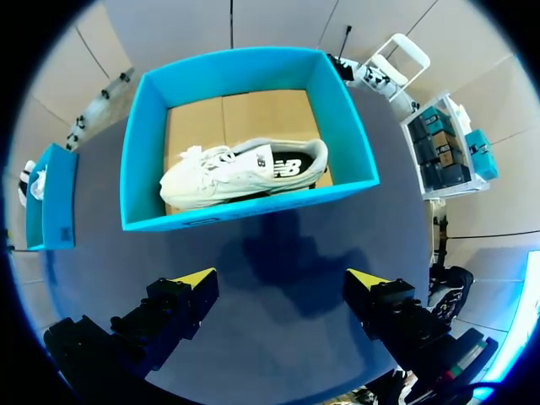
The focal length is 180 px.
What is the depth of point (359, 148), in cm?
25.6
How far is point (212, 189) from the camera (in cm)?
25.0
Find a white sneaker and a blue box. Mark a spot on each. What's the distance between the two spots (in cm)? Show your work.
White sneaker: at (218, 175), depth ≈ 23.7 cm
Blue box: at (229, 72), depth ≈ 27.8 cm
Gap across the image ≈ 23.5 cm
Depth gap = 27.8 − 23.7 = 4.1 cm
Distance = √(gap across the image² + depth gap²) = √(23.5² + 4.1²) = 23.9 cm
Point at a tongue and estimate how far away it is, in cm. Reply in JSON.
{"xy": [257, 160], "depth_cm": 24.3}
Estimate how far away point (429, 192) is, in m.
1.17
